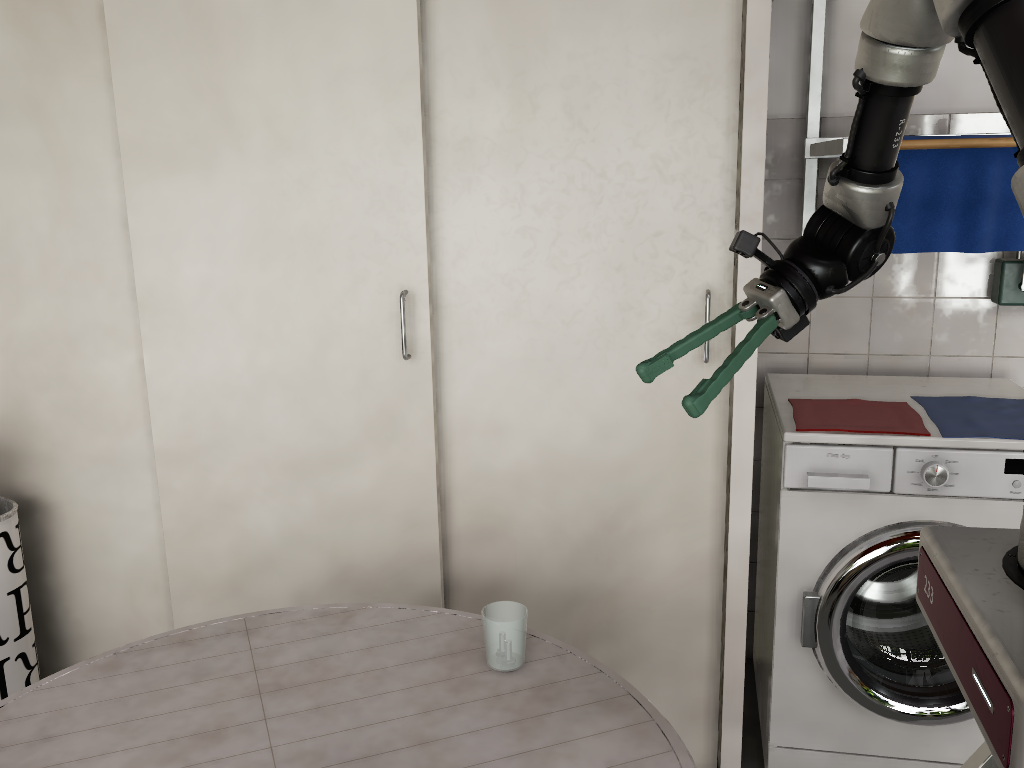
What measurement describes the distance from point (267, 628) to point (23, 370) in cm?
124.6

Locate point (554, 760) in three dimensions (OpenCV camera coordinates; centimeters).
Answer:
(4.9, 43.2, 106.0)

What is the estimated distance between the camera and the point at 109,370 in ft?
7.181

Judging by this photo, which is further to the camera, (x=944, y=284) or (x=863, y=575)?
(x=944, y=284)

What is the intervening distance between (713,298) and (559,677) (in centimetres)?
92.5

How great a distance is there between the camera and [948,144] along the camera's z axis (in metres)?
1.727

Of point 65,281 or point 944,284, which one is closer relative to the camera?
point 65,281

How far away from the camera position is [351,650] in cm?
131.3

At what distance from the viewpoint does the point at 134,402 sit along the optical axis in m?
2.195

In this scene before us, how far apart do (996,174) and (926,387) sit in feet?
1.971

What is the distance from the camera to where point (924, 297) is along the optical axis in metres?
2.352

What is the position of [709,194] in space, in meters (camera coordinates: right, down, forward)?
(0.392, -0.376, 1.833)

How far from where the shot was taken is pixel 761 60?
1.724 metres

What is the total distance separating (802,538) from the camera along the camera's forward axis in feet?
6.400

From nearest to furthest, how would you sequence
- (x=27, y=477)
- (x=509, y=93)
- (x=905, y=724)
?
(x=509, y=93) < (x=905, y=724) < (x=27, y=477)

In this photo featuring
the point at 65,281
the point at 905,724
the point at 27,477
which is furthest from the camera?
the point at 27,477

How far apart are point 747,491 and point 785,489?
0.287 feet

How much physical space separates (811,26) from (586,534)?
4.402ft

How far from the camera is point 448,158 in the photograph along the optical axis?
1918mm

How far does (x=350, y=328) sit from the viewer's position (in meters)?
2.014

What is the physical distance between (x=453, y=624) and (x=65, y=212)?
4.619ft

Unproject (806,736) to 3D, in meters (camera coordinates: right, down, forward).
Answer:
(0.653, 0.782, 2.051)
